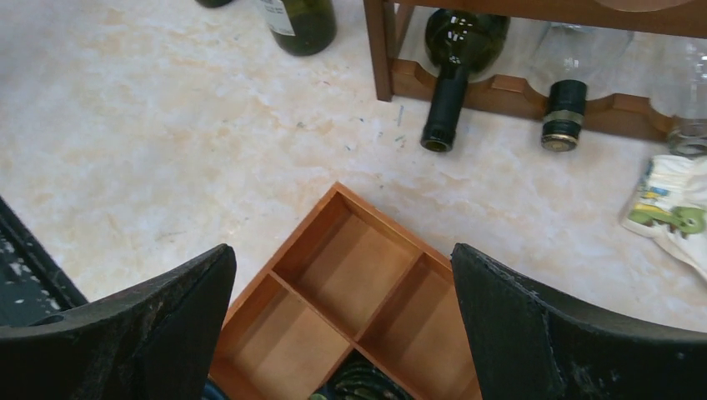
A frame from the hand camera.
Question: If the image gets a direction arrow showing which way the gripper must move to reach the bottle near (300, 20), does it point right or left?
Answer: Left.

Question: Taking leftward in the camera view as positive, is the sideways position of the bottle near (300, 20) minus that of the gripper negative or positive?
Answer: Positive.

